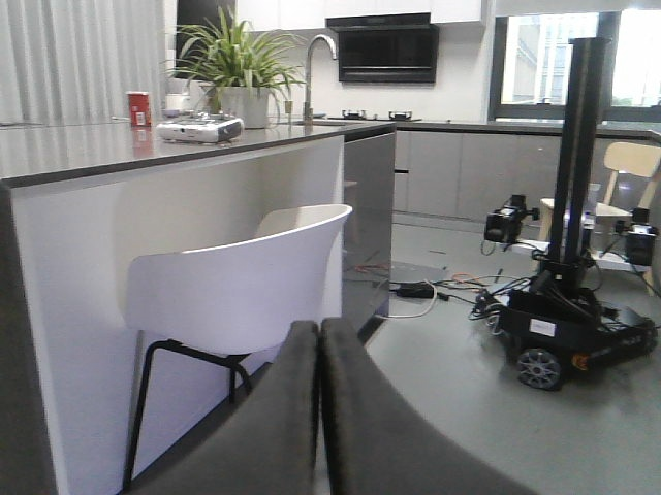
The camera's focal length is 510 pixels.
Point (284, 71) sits 66.5 in from the camera.
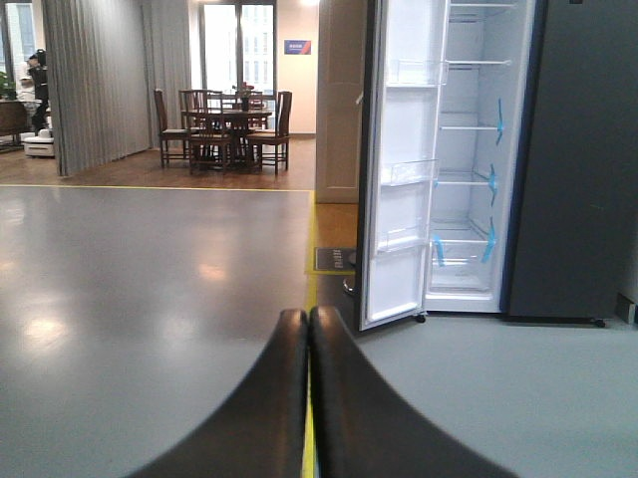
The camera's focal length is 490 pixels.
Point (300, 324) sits 4.1 in from the camera.
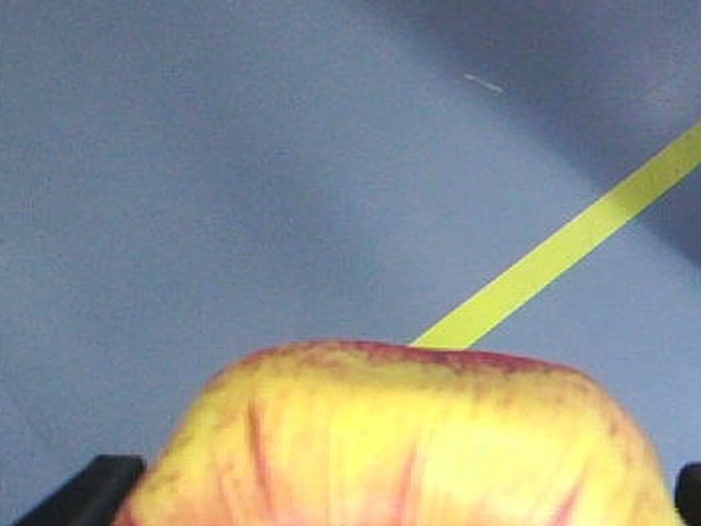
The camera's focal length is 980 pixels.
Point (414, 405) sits 3.9 in from the camera.
